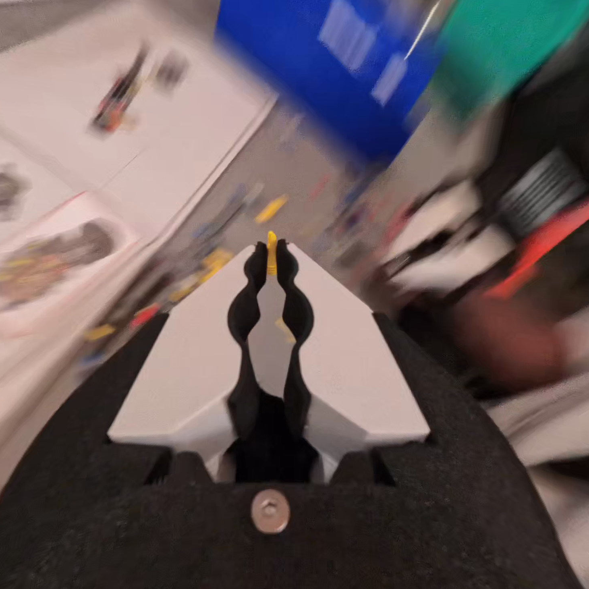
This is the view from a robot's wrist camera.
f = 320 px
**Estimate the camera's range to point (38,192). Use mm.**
211

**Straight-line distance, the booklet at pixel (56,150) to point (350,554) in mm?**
312

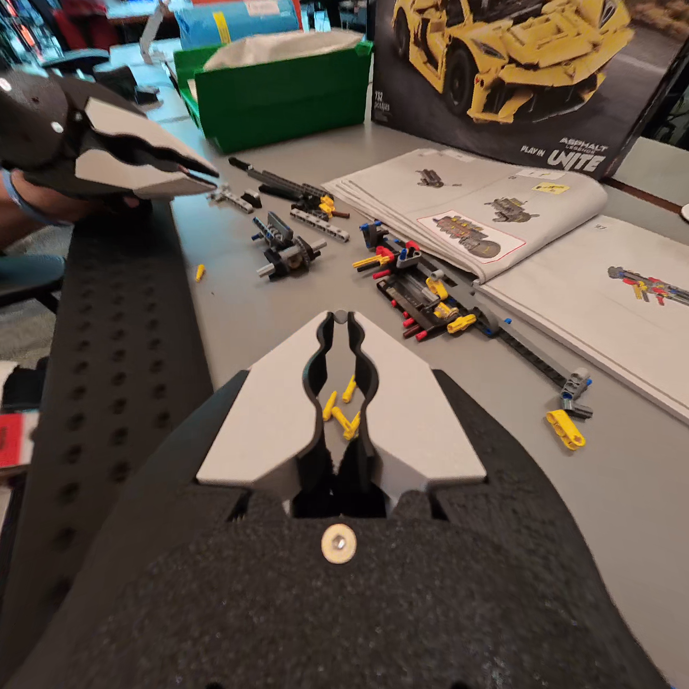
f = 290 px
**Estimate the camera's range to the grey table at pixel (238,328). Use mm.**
241

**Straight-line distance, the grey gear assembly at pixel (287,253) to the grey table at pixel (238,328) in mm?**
81

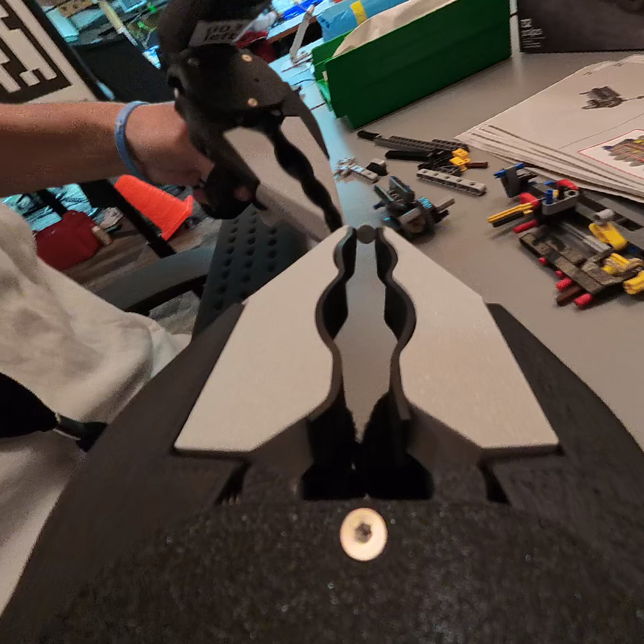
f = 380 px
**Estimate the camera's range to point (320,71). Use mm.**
656

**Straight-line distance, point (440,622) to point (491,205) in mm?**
300

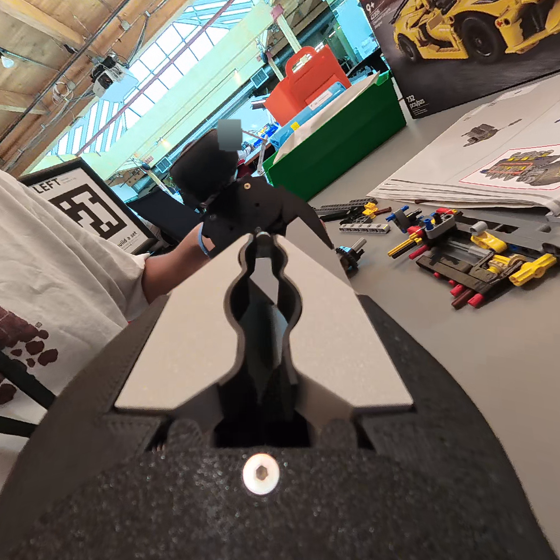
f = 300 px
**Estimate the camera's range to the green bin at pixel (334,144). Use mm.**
569

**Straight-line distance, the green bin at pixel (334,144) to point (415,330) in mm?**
465

